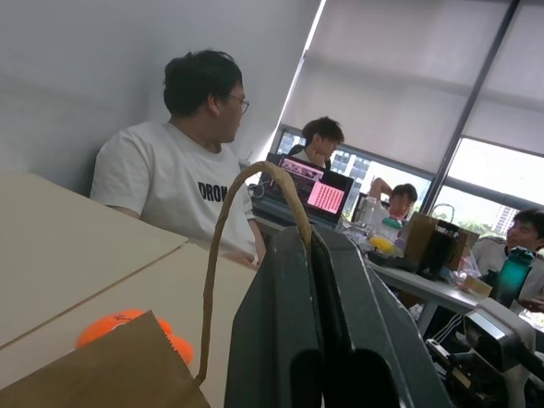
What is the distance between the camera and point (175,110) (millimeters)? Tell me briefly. Around 1065 millimeters.
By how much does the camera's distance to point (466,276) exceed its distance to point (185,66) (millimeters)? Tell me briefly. Point (466,276) sits 276 millimeters further back.
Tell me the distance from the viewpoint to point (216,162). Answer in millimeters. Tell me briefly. It's 1121 millimeters away.
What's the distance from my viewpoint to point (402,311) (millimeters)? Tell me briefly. It's 66 millimeters away.
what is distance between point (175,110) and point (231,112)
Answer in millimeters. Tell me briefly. Approximately 162 millimeters.
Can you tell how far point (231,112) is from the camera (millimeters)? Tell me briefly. That's 1073 millimeters.
